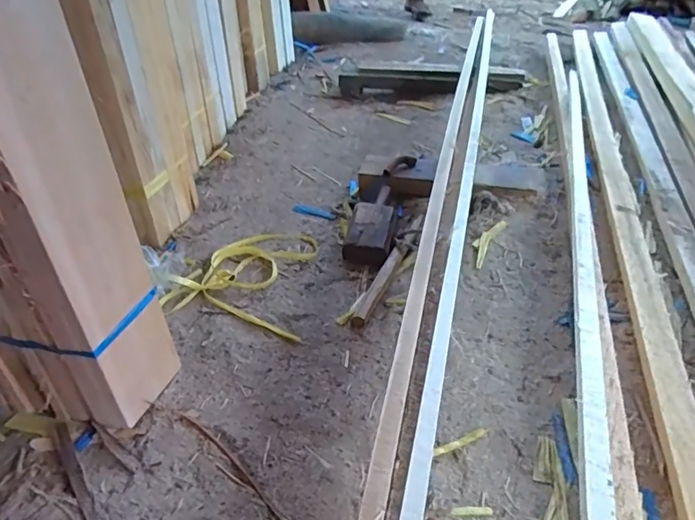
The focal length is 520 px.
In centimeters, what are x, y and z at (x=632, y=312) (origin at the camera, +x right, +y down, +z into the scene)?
(62.4, 11.6, 113.1)

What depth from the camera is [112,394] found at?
2.954ft

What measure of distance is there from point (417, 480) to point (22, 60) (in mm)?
725

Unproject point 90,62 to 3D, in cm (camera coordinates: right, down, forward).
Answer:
(-54.8, -42.1, 110.0)

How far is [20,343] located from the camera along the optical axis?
3.002 ft

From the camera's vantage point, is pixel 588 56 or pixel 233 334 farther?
pixel 588 56

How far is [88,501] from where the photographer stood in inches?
34.64

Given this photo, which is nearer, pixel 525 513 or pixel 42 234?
pixel 42 234

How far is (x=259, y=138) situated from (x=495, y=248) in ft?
3.326

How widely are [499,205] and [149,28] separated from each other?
1.048 metres

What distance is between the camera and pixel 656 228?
4.502 ft

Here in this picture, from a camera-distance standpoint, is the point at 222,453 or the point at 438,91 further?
the point at 438,91

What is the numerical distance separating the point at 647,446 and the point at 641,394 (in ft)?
0.369

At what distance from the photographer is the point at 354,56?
2.519m

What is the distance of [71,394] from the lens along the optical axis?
97.7 cm

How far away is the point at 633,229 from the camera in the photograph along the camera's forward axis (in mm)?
1323

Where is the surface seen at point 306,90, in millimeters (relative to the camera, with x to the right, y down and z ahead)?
(-180, -753, 2291)

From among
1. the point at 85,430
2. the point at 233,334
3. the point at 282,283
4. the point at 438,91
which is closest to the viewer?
the point at 85,430

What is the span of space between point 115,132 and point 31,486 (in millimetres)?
777

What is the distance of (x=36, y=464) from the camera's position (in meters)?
0.952

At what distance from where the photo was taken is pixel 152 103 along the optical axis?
1331 mm

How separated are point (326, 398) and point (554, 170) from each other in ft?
3.536

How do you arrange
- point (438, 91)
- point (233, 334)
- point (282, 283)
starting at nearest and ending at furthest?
1. point (233, 334)
2. point (282, 283)
3. point (438, 91)
